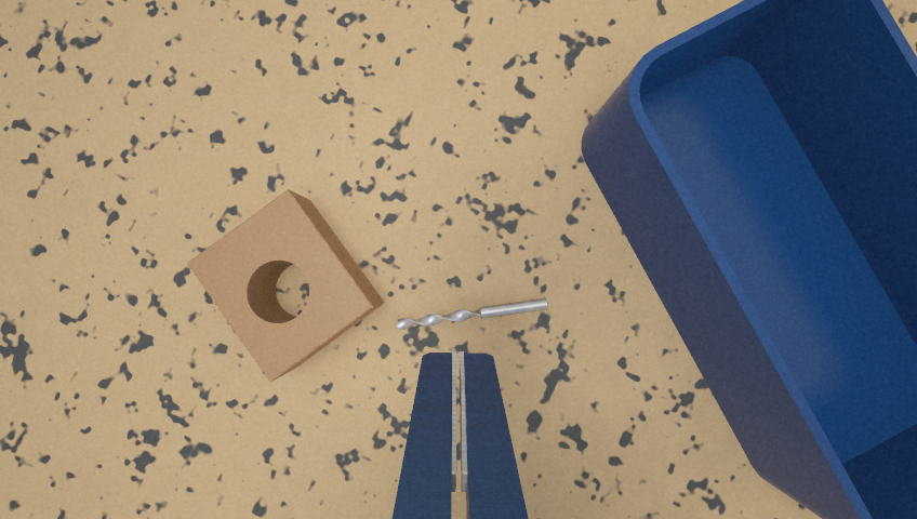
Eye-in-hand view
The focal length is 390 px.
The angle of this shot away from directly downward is 3 degrees.
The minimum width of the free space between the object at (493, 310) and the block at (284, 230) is 0.4 inches.
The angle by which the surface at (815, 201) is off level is 0 degrees.
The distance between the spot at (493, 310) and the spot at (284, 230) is 3.9 inches.
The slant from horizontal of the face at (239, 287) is 0 degrees.
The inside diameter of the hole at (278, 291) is 1.0 inches.
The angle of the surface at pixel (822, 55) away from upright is 0 degrees.
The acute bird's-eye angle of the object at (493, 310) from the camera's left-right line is 8 degrees.
